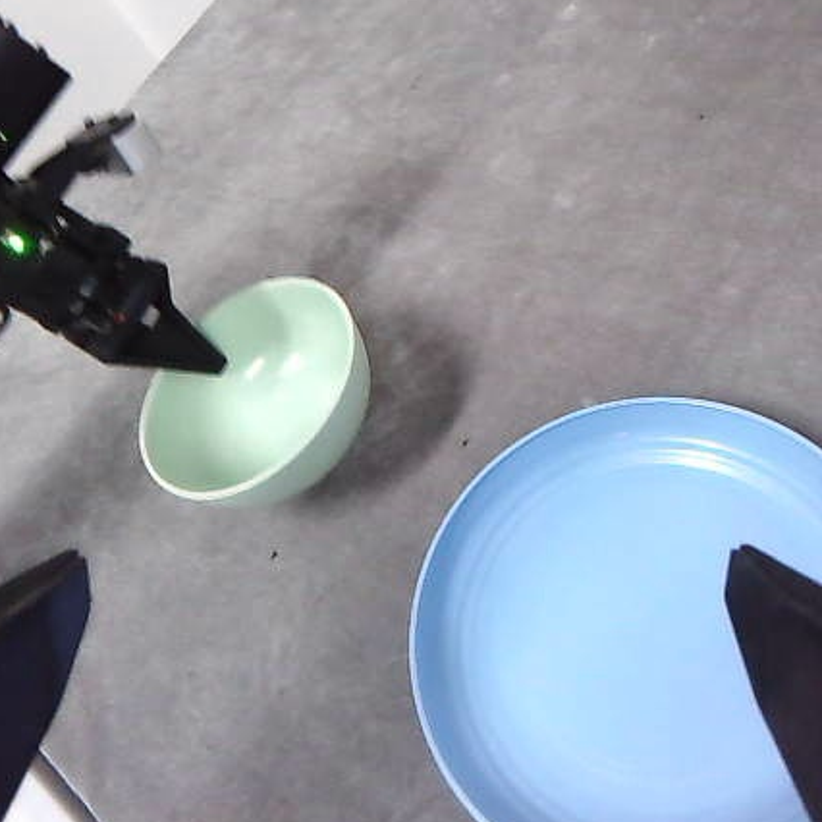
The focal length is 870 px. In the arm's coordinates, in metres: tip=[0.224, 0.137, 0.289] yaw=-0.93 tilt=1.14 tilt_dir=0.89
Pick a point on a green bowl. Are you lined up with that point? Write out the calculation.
Green bowl: at (247, 437)
Going straight down, the gripper lands: below the image
Error right in the image ≈ -0.221 m
Error up in the image ≈ 0.244 m
Image right, in the arm's axes = (cos(yaw), sin(yaw)) = (cos(-0.93), sin(-0.93)) = (0.598, -0.802)
Image up, in the arm's axes = (-sin(yaw), cos(yaw)) = (0.802, 0.598)
Move = error right · image right + error up · image up = -0.221 · (0.598, -0.802) + 0.244 · (0.802, 0.598) = (0.064, 0.323) m
Goal = tip + move = (0.224, 0.137) + (0.064, 0.323) = (0.288, 0.460) m
Distance to move = √(0.064² + 0.323²) = 0.329 m
Lined up (within 0.02 m)? 0.329 ≥ 0.02, so no
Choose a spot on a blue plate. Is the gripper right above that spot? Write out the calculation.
Blue plate: at (581, 693)
Going straight down, the gripper lands: below the image
Error right in the image ≈ -0.050 m
Error up in the image ≈ 0.076 m
Image right, in the arm's axes = (cos(yaw), sin(yaw)) = (cos(-0.93), sin(-0.93)) = (0.598, -0.802)
Image up, in the arm's axes = (-sin(yaw), cos(yaw)) = (0.802, 0.598)
Move = error right · image right + error up · image up = -0.050 · (0.598, -0.802) + 0.076 · (0.802, 0.598) = (0.031, 0.086) m
Goal = tip + move = (0.224, 0.137) + (0.031, 0.086) = (0.255, 0.223) m
Distance to move = √(0.031² + 0.086²) = 0.091 m
Lined up (within 0.02 m)? 0.091 ≥ 0.02, so no
